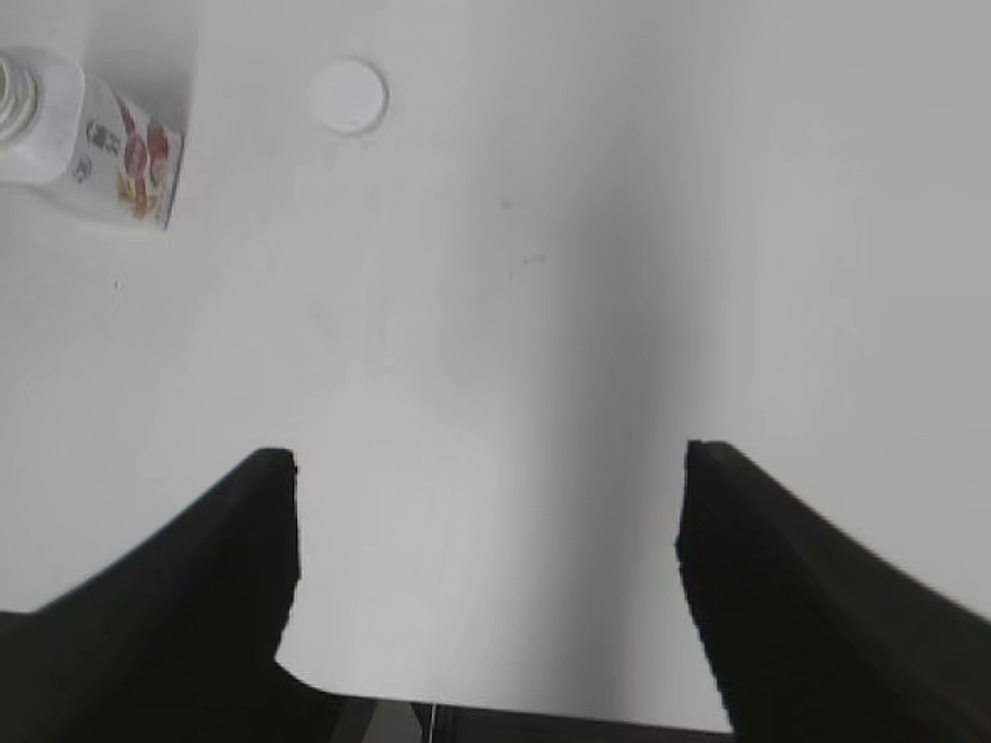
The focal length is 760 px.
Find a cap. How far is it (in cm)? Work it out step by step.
Pixel: (349, 96)
Opposite edges: (310, 91), (388, 103)
Size in the image = sqrt((388 - 310)^2 + (103 - 91)^2) = 79 px
Real size ≈ 4.2 cm
Depth = focal length * real size / size in the image = 760 * 4.2 / 79 = 40.4 cm
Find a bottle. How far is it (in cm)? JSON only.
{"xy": [85, 140], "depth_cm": 31.5}
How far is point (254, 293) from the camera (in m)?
0.40
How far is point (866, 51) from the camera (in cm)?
39.6
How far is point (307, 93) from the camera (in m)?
0.40
